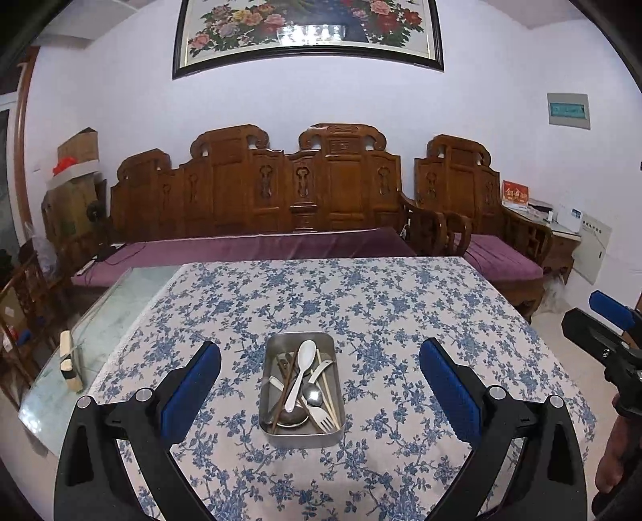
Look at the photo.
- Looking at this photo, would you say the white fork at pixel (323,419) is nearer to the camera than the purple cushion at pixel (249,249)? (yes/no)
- yes
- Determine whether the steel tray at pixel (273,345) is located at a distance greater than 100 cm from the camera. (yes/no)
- no
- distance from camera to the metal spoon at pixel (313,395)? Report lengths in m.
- about 0.37 m
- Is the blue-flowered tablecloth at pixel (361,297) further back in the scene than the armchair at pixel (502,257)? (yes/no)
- no
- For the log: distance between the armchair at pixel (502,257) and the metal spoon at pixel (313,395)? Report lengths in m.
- about 1.24 m
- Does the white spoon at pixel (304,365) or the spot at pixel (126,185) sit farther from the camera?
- the spot at pixel (126,185)
